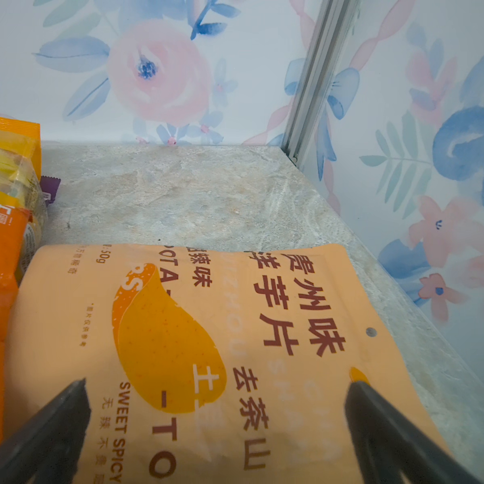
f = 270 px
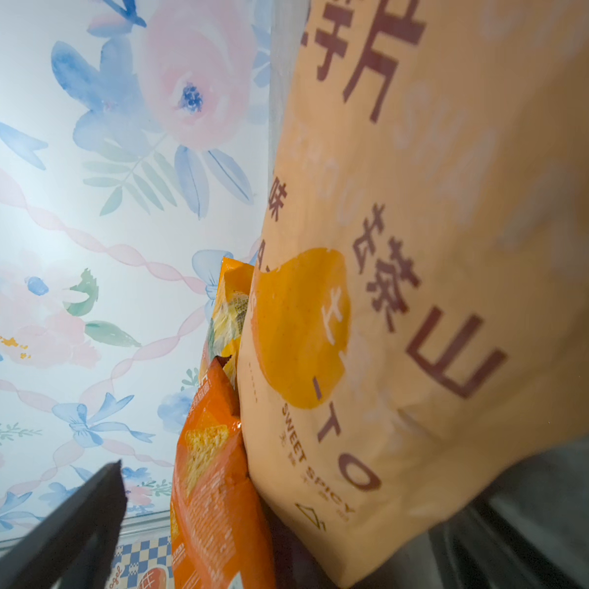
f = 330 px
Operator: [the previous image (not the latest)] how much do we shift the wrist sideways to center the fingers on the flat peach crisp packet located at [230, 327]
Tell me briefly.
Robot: Close to 0.9 centimetres right.
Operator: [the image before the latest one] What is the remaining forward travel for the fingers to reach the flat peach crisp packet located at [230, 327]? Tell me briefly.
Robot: 7.5 centimetres.
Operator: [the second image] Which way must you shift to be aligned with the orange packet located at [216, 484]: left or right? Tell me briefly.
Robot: Easy: left.
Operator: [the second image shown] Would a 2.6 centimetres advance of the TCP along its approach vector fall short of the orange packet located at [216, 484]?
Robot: Yep.
